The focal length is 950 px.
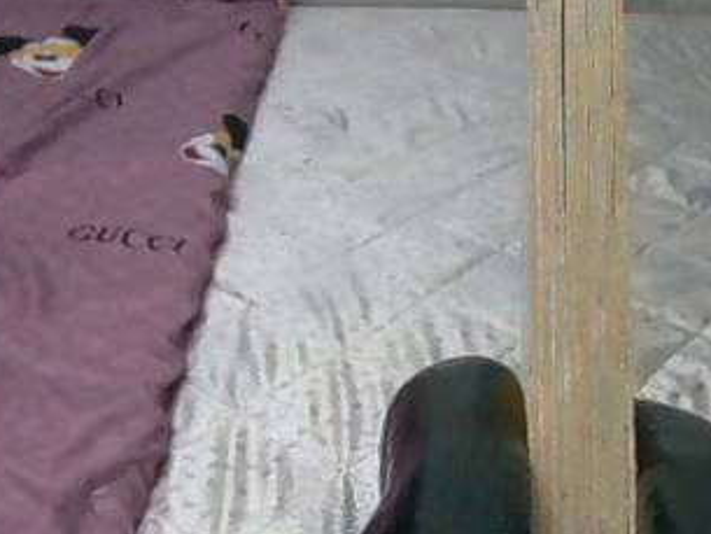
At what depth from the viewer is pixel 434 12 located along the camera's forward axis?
137.6cm

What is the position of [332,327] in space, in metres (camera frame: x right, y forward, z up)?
(-0.017, 0.750, -0.048)

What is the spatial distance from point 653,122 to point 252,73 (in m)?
0.459

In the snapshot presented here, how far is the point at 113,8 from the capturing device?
1.257m

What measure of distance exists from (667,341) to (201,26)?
0.729 metres

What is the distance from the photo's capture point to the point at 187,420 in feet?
2.181

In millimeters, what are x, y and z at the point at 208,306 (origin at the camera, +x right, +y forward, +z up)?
(-114, 779, -33)

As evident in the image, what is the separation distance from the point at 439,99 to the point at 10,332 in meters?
0.572

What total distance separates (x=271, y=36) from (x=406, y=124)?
0.260 meters

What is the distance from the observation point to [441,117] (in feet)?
3.534

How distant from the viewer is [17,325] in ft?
2.418

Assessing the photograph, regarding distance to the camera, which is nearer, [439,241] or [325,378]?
[325,378]

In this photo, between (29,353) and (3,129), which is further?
(3,129)

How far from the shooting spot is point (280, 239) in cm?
86.4

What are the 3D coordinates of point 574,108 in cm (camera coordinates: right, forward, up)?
(1.9, 8.4, 1.4)

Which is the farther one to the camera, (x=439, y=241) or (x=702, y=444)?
(x=439, y=241)

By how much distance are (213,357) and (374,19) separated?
754 millimetres

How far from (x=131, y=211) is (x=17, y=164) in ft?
0.463

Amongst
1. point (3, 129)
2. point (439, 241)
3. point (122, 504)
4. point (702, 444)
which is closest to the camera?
point (702, 444)

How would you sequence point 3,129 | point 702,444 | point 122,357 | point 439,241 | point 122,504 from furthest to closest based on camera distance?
point 3,129 > point 439,241 > point 122,357 > point 122,504 > point 702,444

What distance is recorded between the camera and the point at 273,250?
33.27 inches

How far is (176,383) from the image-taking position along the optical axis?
68.9 centimetres

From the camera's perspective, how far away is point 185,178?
0.906m
